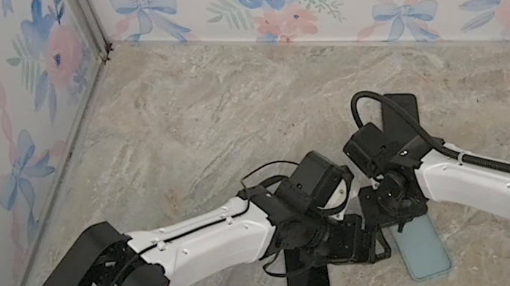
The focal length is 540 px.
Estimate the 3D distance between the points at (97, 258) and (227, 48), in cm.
80.6
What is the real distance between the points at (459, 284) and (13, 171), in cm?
77.9
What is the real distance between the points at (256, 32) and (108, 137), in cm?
39.2
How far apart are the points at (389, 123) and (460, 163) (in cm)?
45.1
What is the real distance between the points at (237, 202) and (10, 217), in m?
0.539
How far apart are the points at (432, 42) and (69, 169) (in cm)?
81.7
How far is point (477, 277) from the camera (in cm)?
90.4
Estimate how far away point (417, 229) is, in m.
0.955
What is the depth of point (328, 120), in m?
1.105
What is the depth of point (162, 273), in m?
0.475
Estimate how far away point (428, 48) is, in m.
1.239
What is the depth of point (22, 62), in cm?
97.1
